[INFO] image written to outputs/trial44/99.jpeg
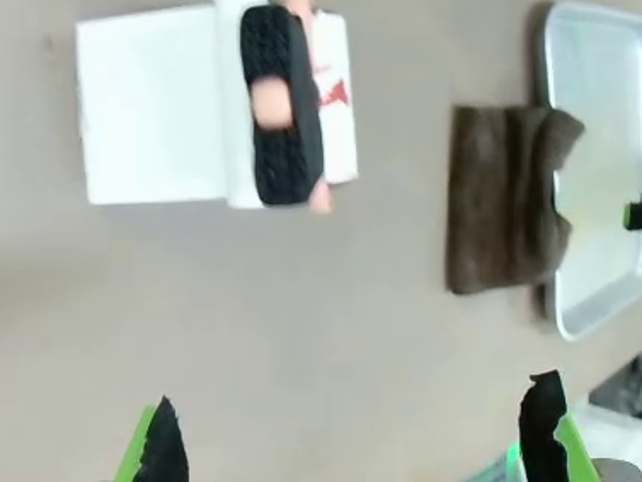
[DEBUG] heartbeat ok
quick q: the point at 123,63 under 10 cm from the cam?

No.

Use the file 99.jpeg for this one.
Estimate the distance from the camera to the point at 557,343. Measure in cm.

66.1 cm.

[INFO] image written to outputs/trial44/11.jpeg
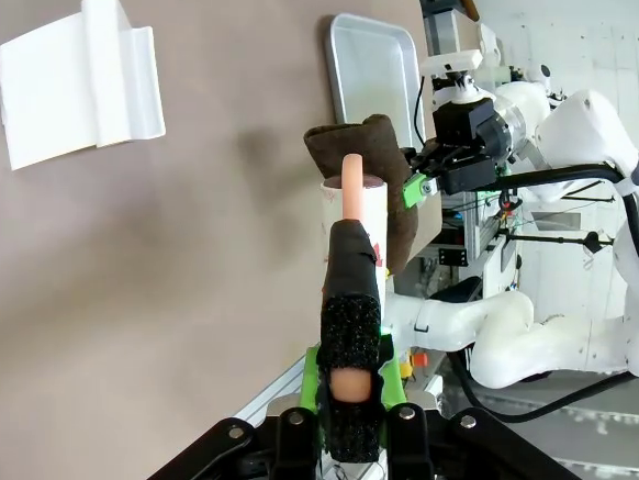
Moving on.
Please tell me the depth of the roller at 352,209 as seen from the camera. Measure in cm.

18.0 cm.

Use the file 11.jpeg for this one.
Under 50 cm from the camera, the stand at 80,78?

Yes.

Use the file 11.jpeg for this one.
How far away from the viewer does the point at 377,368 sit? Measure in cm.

11.7 cm.

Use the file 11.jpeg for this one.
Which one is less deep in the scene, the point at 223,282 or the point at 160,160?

The point at 160,160.

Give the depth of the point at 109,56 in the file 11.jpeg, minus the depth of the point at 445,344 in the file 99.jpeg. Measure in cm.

-32.1 cm.

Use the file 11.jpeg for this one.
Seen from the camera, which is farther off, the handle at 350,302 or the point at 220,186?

The point at 220,186.

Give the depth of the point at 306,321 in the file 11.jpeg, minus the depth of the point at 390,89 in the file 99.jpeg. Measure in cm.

9.5 cm.

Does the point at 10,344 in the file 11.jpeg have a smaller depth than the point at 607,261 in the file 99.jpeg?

Yes.

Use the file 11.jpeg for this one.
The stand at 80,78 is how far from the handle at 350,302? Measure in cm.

24.5 cm.

